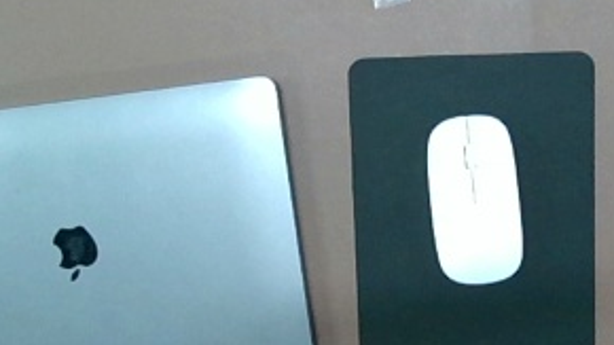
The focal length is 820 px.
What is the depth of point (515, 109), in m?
0.54
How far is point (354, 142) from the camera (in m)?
0.55
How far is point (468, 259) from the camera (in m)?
0.56
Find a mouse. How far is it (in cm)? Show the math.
Location: (473, 166)
Edges: (468, 114), (481, 283)
Apparent size = √((481 − 468)² + (283 − 114)²) = 169 px
Real size ≈ 11.4 cm
Depth = focal length × real size / apparent size = 820 × 11.4 / 169 = 55.3 cm
